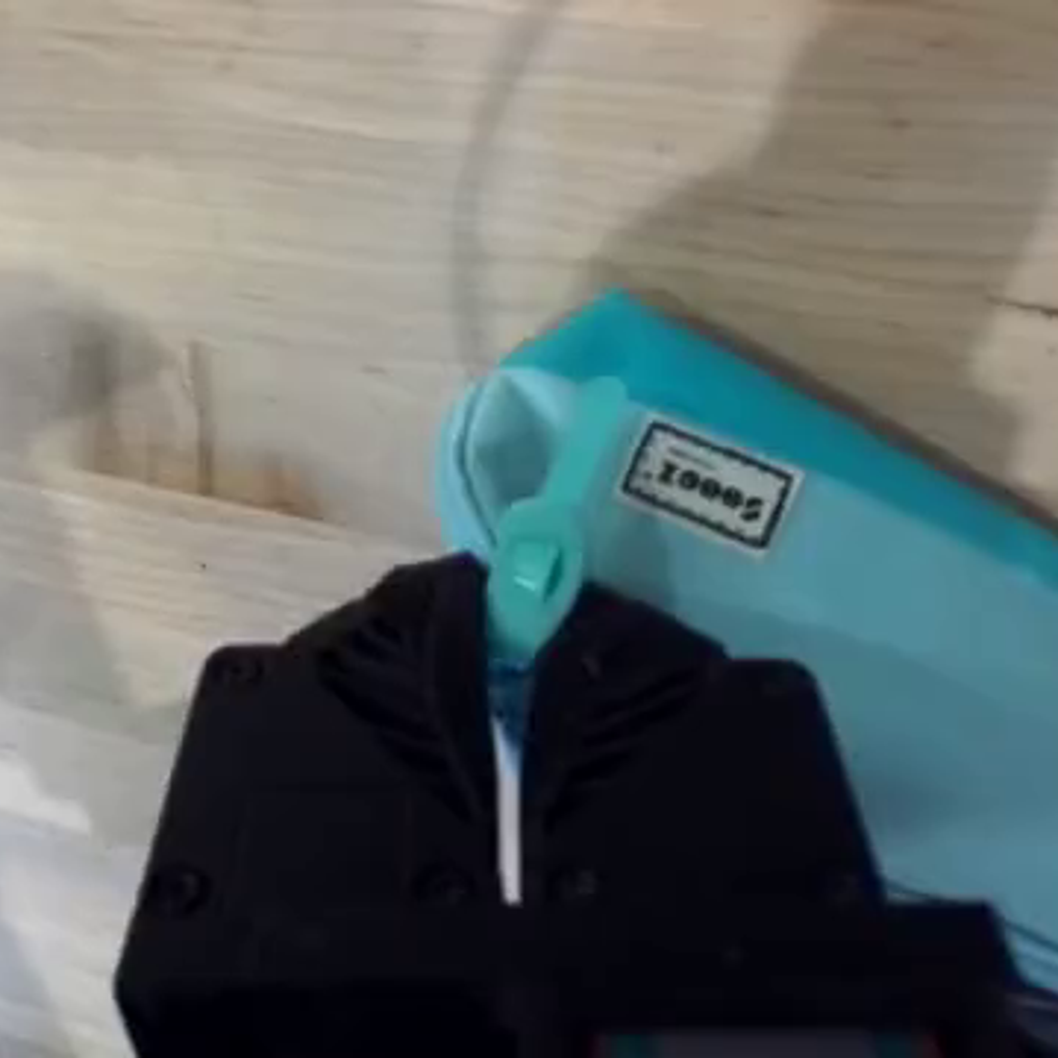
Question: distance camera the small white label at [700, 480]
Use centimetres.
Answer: 21.1

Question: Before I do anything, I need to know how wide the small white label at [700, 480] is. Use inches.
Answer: 0.7

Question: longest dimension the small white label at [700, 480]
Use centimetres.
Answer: 3.1

